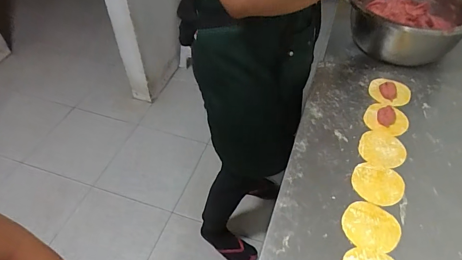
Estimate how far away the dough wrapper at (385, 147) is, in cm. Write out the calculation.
Endpoints: (359, 142), (406, 156)
True span ≈ 9.2 cm
Span in the image = √((406 - 359)² + (156 - 142)²) = 49 px
Focal length ≈ 340 px
Distance = focal length × true span / span in the image = 340 × 9.2 / 49 = 63.8 cm
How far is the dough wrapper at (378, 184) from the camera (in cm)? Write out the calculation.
Endpoints: (351, 184), (405, 184)
True span ≈ 9.0 cm
Span in the image = 405 - 351 = 54 px
Distance = focal length × true span / span in the image = 340 × 9.0 / 54 = 56.7 cm
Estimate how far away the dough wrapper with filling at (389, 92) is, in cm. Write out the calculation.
Endpoints: (368, 87), (411, 97)
True span ≈ 9.3 cm
Span in the image = √((411 - 368)² + (97 - 87)²) = 44 px
Distance = focal length × true span / span in the image = 340 × 9.3 / 44 = 71.9 cm
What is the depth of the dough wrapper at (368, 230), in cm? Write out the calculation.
Endpoints: (342, 215), (399, 240)
True span ≈ 9.6 cm
Span in the image = √((399 - 342)² + (240 - 215)²) = 62 px
Distance = focal length × true span / span in the image = 340 × 9.6 / 62 = 52.6 cm
